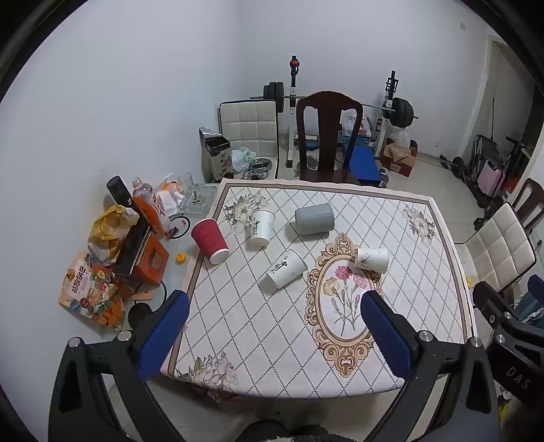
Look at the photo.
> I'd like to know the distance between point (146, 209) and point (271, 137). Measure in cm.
Roughly 104.8 cm.
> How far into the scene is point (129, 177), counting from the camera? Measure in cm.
Looks like 57.2 cm.
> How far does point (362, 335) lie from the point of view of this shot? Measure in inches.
It's 17.0 in away.
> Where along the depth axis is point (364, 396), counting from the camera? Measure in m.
Depth: 0.385 m.
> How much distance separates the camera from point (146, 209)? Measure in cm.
It's roughly 54.6 cm from the lens.
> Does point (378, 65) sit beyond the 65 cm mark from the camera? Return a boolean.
True
